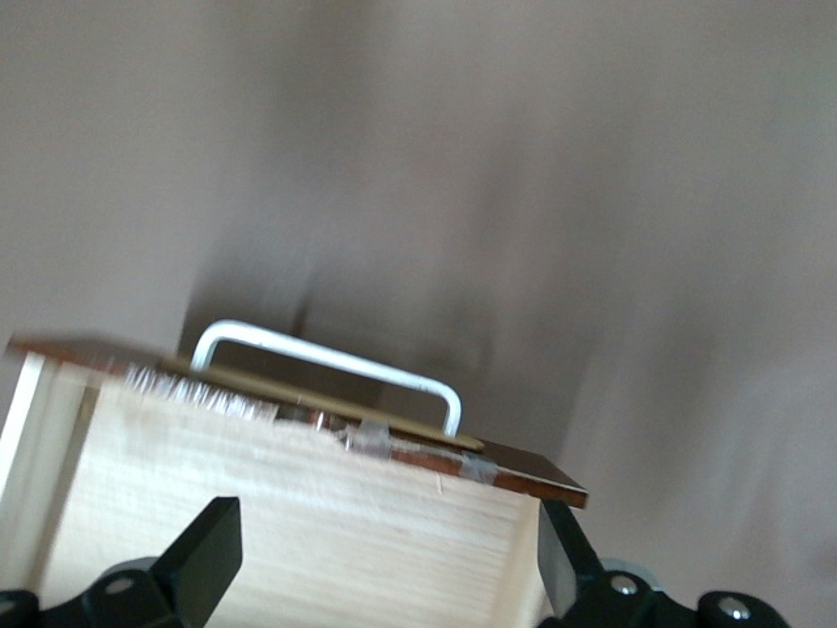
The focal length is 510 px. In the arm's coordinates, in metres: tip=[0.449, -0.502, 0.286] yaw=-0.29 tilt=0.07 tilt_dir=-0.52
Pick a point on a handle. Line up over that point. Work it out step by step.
Handle: pixel (239, 332)
Going straight down, the gripper lands at: (388, 355)
Gap right in the image ≈ -0.109 m
Gap up in the image ≈ 0.032 m
Image right, in the arm's axes = (cos(yaw), sin(yaw)) = (cos(-0.29), sin(-0.29)) = (0.958, -0.286)
Image up, in the arm's axes = (-sin(yaw), cos(yaw)) = (0.286, 0.958)
Move = gap right · image right + gap up · image up = -0.109 · (0.958, -0.286) + 0.032 · (0.286, 0.958) = (-0.095, 0.062) m
Goal = tip + move = (0.449, -0.502) + (-0.095, 0.062) = (0.354, -0.440) m
Distance to move = √((-0.095)² + 0.062²) = 0.113 m
Lined up already (within 0.02 m)? 0.113 ≥ 0.02, so no
